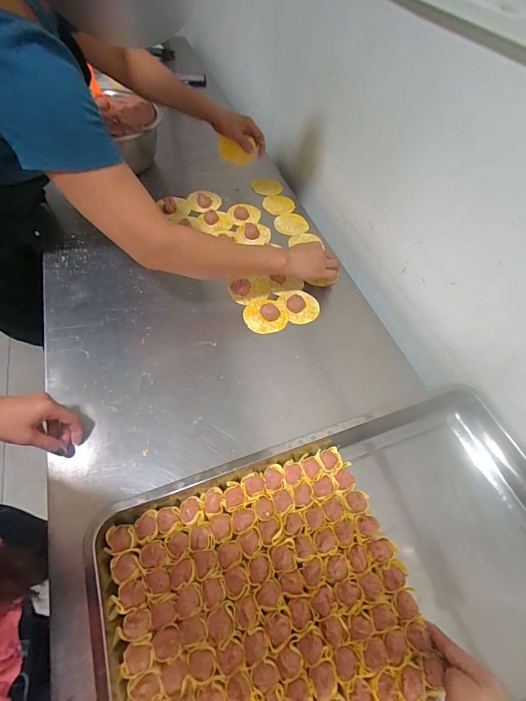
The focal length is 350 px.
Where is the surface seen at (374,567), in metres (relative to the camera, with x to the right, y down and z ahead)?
(0.136, 0.265, 0.425)

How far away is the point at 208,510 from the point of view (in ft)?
1.445

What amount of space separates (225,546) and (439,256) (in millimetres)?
534

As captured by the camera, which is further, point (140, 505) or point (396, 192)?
point (396, 192)

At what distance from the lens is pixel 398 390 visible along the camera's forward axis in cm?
56.4

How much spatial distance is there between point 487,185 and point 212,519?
56.9 centimetres

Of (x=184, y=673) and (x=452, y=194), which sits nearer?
(x=184, y=673)

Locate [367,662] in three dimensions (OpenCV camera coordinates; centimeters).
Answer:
(11.1, 33.2, 37.0)

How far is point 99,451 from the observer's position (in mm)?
505

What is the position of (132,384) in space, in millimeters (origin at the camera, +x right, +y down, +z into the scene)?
(-211, 55, 562)

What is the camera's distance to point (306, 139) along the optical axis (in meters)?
0.837

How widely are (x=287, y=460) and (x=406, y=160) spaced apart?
0.531 meters

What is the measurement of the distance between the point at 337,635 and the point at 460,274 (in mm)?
511

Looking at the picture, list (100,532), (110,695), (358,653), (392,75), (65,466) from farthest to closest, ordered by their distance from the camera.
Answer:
1. (392,75)
2. (65,466)
3. (100,532)
4. (358,653)
5. (110,695)

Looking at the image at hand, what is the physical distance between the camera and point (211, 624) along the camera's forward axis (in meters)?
0.376

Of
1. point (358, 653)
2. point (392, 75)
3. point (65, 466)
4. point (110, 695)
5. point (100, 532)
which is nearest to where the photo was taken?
point (110, 695)

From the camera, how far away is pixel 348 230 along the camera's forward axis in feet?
2.655

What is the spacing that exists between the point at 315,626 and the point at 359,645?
51mm

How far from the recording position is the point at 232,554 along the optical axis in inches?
16.27

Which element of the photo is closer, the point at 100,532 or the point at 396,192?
the point at 100,532

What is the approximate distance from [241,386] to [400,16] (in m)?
0.601

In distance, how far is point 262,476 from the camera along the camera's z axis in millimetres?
473

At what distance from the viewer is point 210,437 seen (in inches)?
20.72
